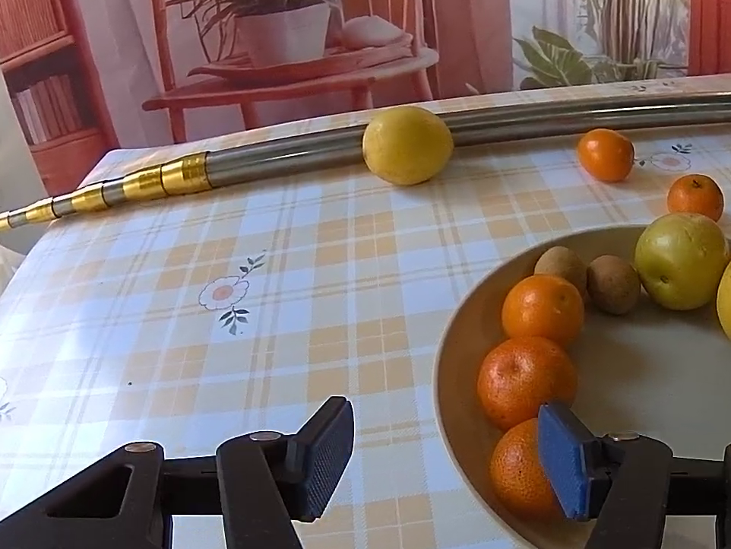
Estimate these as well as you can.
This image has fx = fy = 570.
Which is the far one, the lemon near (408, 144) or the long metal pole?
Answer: the long metal pole
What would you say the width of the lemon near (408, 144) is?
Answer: 5.9 cm
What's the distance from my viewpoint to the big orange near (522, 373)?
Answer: 20.4 cm
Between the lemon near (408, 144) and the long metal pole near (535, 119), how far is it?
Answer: 11.4 cm
